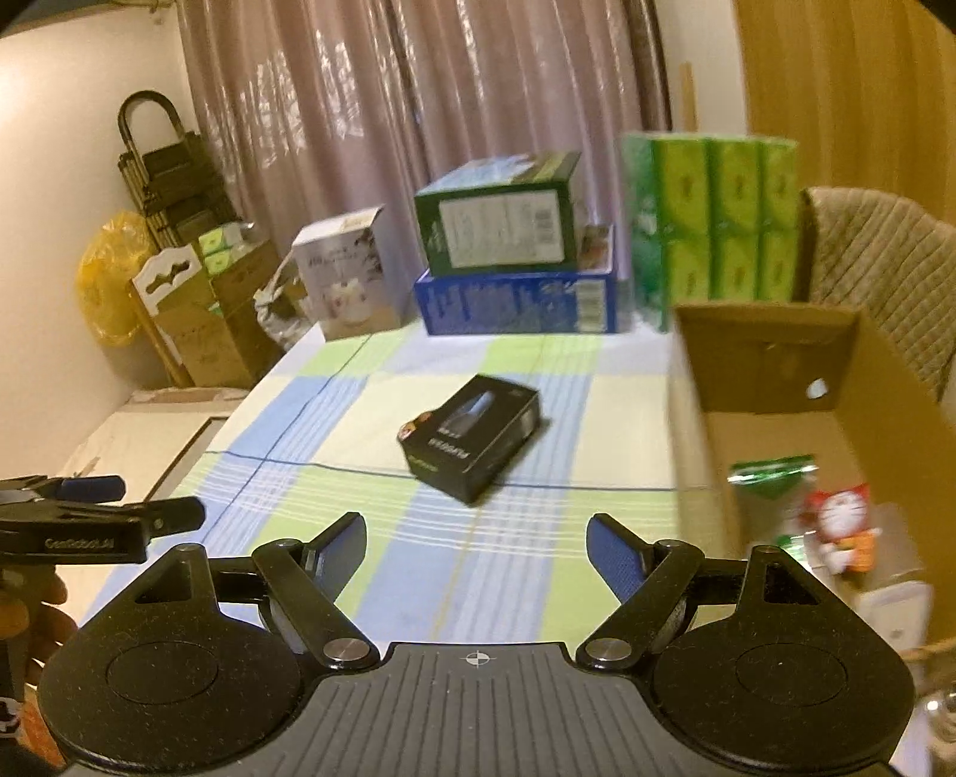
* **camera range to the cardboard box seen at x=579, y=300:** 0.567 meters
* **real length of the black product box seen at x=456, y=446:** 0.134 meters
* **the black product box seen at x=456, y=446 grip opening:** 0.087 meters
